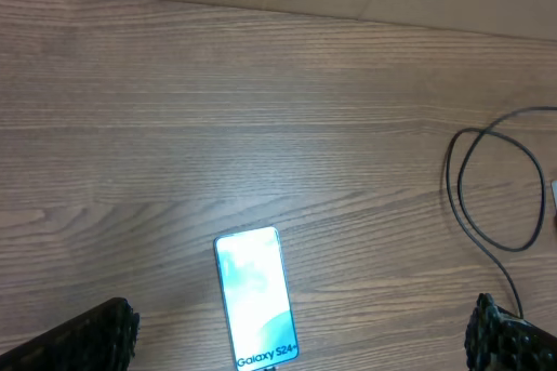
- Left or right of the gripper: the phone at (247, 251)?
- The answer is left.
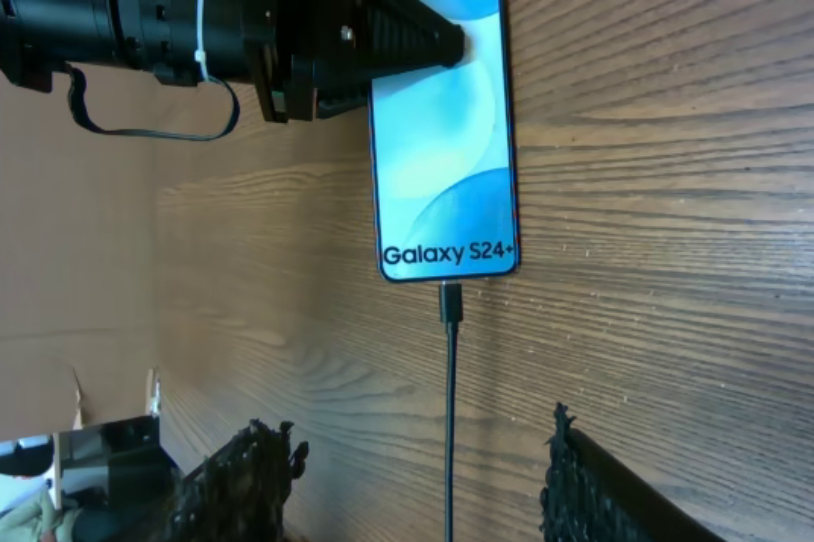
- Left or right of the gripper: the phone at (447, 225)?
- The answer is right.
